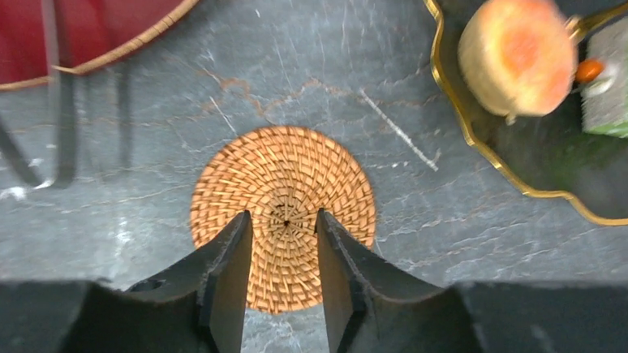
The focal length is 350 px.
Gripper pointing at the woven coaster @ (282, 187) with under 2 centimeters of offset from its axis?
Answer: No
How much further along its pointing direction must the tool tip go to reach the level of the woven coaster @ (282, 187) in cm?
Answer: 4.4 centimeters
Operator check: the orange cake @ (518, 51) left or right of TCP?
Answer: Right
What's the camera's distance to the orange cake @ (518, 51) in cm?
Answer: 16.9 centimeters
